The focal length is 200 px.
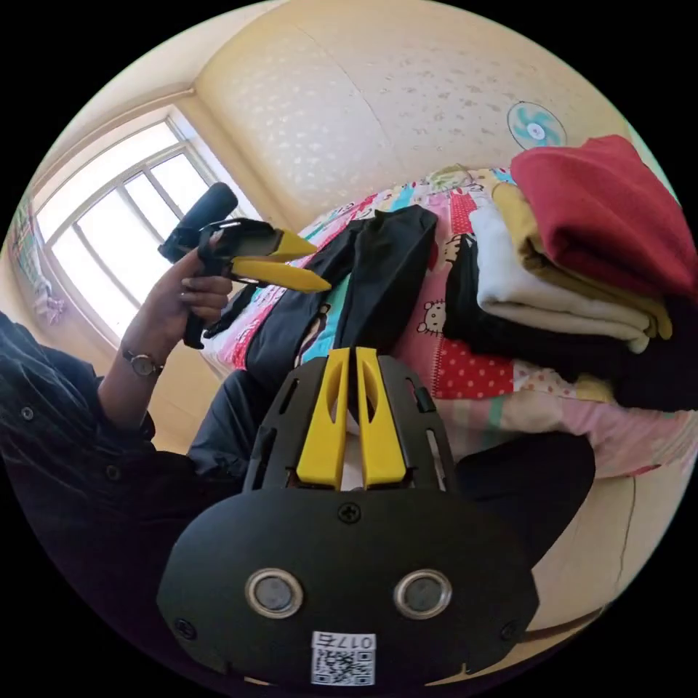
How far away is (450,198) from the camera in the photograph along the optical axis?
700 mm

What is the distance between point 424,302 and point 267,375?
41.8 cm

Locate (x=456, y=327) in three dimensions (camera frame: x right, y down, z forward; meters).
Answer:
(0.159, -0.042, 0.276)

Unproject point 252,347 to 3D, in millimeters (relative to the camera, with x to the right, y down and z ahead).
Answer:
(-296, -24, 578)

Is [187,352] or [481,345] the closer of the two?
[481,345]

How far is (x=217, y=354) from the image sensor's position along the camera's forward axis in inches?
29.24

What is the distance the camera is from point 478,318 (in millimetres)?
234

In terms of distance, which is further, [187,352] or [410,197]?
[187,352]

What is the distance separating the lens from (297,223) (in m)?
2.118

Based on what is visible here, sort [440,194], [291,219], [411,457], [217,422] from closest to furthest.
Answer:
[411,457]
[217,422]
[440,194]
[291,219]

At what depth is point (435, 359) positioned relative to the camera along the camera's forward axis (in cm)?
28.3

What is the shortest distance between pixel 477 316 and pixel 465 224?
477 mm

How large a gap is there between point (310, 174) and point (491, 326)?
90.42 inches

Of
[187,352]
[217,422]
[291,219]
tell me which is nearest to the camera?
[217,422]

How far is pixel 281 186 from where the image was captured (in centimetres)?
174.5

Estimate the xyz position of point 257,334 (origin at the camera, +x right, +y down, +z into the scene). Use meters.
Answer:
(-0.298, -0.070, 0.613)

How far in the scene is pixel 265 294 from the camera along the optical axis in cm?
90.5

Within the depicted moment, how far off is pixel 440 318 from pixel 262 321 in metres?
0.571

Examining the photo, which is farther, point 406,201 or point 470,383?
point 406,201

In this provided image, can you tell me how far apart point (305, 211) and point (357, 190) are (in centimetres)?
71.5

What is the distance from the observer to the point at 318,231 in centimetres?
135.6

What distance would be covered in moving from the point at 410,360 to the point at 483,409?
0.421 feet

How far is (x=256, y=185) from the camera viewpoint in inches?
67.66
